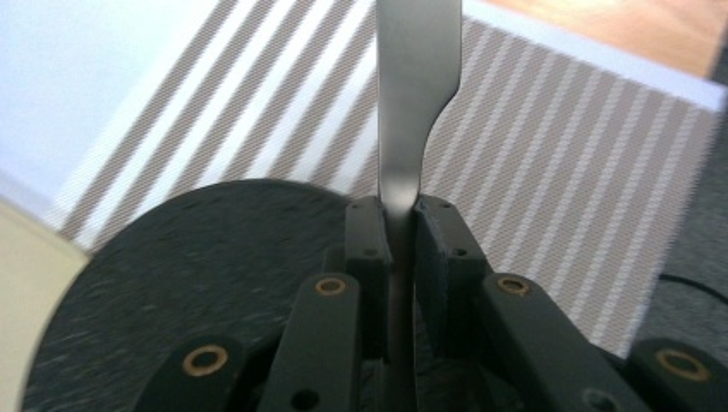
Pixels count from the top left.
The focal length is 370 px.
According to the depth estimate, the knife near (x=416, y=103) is 0.094 m from the camera.
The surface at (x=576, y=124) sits 0.202 m from the camera.
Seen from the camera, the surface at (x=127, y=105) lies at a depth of 0.224 m.
